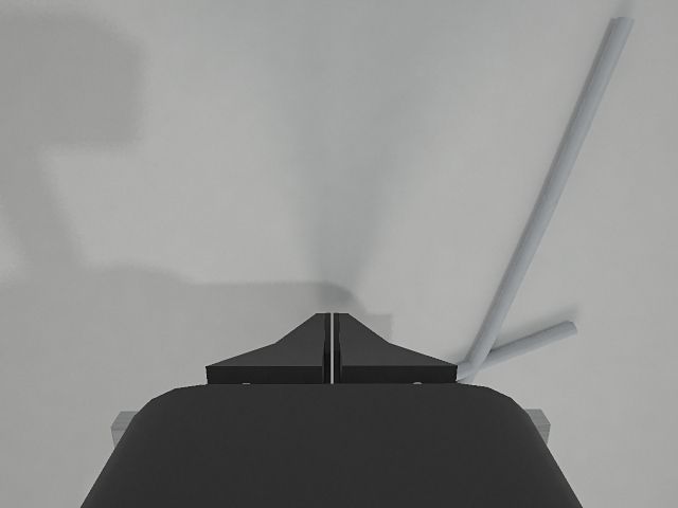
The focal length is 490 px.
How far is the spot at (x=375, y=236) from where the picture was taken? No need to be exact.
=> 150 millimeters
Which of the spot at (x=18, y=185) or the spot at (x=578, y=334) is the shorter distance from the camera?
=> The spot at (x=18, y=185)
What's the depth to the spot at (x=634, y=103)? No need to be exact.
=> 141 millimeters
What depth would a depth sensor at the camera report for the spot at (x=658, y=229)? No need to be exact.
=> 155 millimeters
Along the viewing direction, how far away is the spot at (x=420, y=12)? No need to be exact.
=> 129 millimeters
